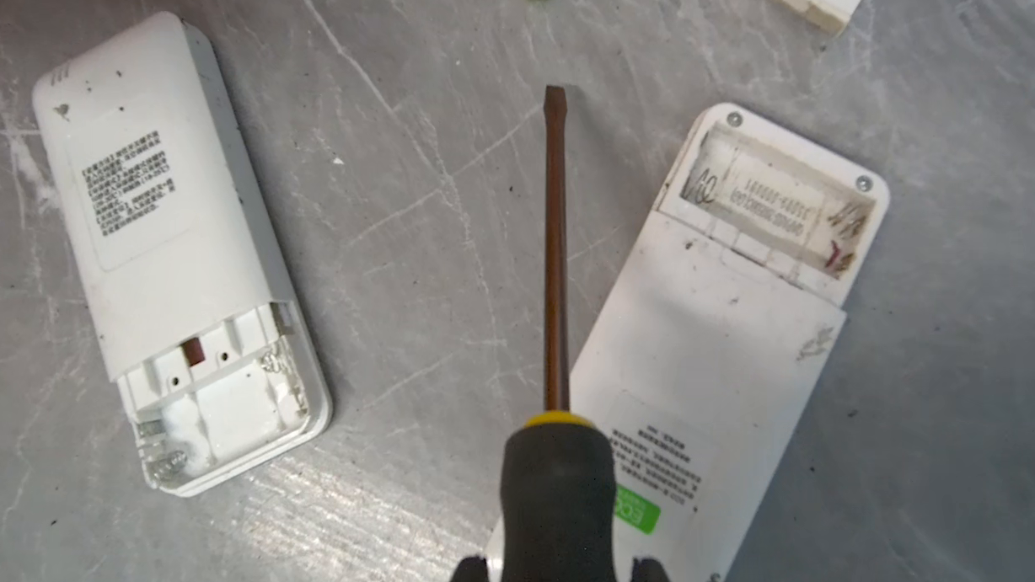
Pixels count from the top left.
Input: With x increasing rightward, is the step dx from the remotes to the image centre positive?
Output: yes
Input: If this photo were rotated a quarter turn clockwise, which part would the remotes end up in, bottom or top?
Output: top
